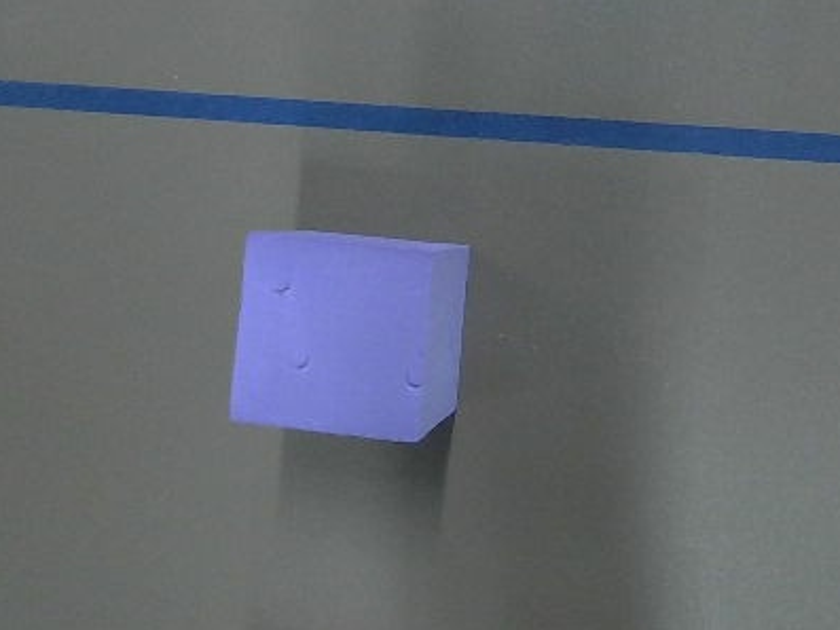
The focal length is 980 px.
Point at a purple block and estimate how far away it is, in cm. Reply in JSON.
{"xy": [345, 337], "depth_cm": 30.2}
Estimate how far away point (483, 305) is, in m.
0.357
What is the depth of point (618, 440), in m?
0.350
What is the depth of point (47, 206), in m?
0.379
